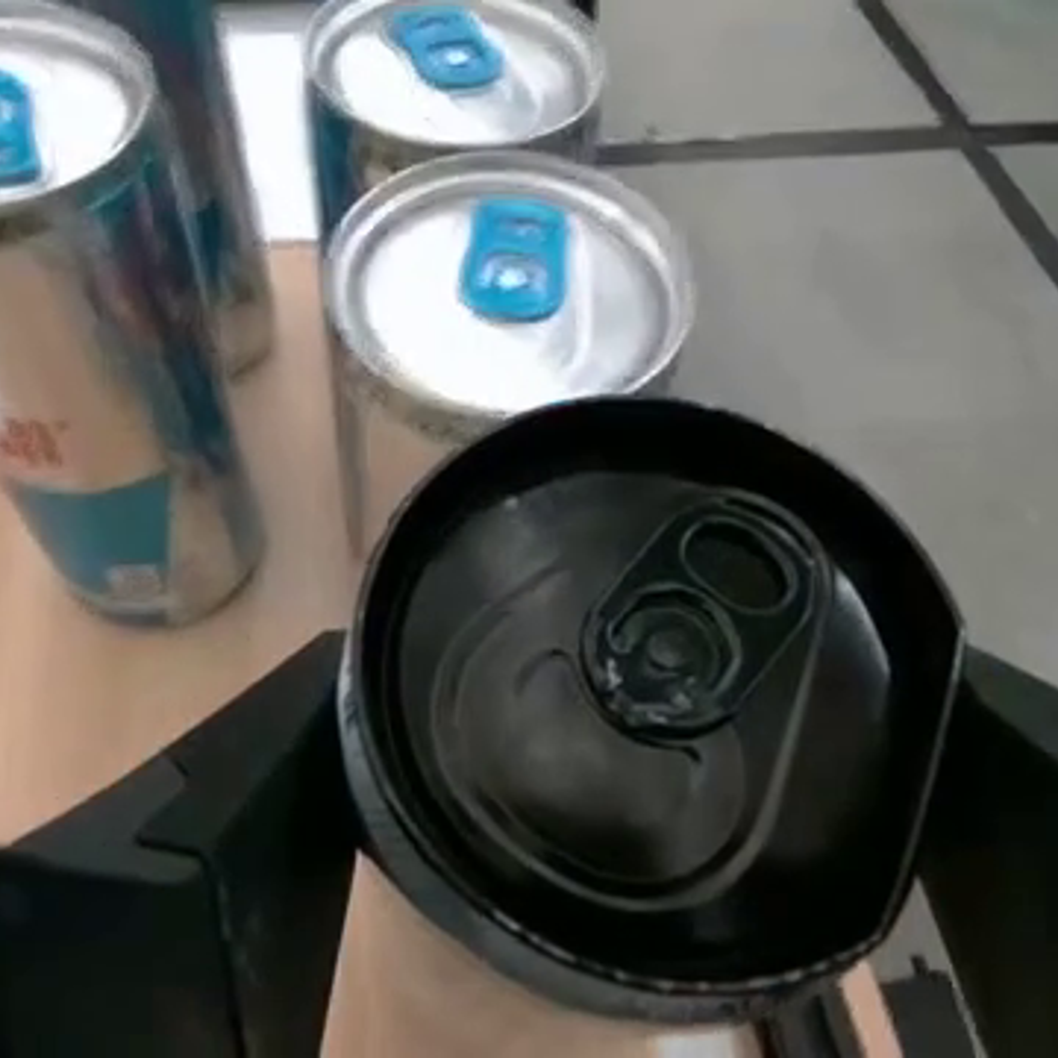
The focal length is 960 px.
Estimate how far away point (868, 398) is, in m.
1.363
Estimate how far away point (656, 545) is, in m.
0.087
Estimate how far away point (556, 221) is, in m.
0.142
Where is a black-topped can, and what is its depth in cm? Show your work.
Location: (650, 677)
Endpoints: (348, 641), (929, 776)
Size in pixels = sqrt((929 - 348)^2 + (776 - 641)^2) = 596 px
Actual size ≈ 5.1 cm
Depth = focal length * actual size / size in pixels = 960 * 5.1 / 596 = 8.2 cm
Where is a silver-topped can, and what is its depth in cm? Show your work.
Location: (442, 77)
Endpoints: (309, 122), (602, 96)
Size in pixels = sqrt((602 - 309)^2 + (122 - 96)^2) = 294 px
Actual size ≈ 5.0 cm
Depth = focal length * actual size / size in pixels = 960 * 5.0 / 294 = 16.3 cm
